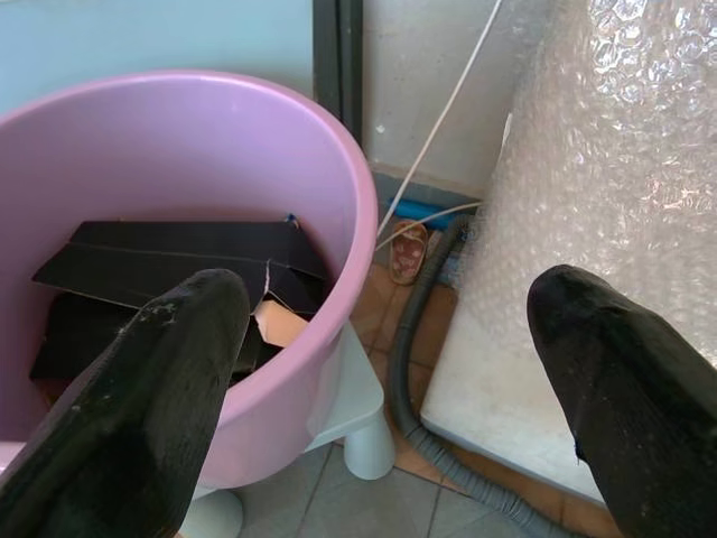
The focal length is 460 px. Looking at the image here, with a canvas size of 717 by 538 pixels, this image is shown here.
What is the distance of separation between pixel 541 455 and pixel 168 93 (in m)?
0.621

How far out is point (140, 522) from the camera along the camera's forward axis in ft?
0.200

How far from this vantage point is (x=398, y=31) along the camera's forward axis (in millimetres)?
789

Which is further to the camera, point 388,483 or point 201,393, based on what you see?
point 388,483

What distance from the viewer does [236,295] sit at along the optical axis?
98 mm

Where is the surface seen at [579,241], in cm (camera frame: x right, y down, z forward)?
(12.1, -1.4, 25.1)

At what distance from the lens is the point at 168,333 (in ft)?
0.222

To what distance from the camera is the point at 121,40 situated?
15.68 inches

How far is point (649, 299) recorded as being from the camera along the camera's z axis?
0.250m

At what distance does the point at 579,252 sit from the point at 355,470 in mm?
590

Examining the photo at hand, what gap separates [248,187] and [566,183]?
0.994 feet

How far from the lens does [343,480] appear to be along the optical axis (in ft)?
2.475

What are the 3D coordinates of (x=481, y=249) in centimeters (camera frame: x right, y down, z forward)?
(9.0, -1.3, 33.7)

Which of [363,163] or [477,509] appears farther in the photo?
[477,509]

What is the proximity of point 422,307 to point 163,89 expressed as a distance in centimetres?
61.4

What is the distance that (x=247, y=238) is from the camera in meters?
0.408

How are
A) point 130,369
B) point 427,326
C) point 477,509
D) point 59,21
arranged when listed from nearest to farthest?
1. point 130,369
2. point 59,21
3. point 477,509
4. point 427,326

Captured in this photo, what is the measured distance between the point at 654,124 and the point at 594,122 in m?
0.024

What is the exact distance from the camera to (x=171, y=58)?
423mm

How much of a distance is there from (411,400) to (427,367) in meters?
0.071

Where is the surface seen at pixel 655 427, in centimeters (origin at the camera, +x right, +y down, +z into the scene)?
(4.0, 2.2, 6.1)

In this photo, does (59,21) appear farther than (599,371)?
Yes

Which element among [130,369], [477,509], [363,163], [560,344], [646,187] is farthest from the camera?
[477,509]
